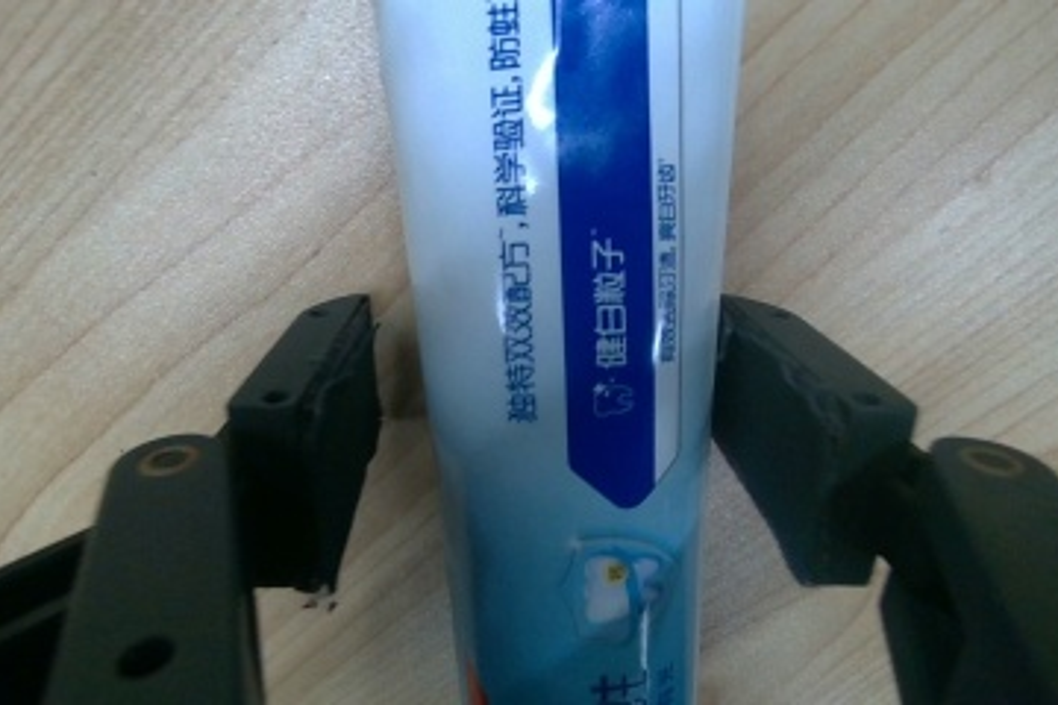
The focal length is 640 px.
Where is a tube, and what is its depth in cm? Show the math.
Location: (556, 265)
Edge pixels: (421, 352), (715, 352)
Span in the image = 715 - 421 = 294 px
Actual span ~ 3.6 cm
Depth = focal length * actual span / span in the image = 640 * 3.6 / 294 = 7.8 cm
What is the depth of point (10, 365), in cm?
10.6
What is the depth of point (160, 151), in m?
0.097
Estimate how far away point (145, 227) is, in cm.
10.0
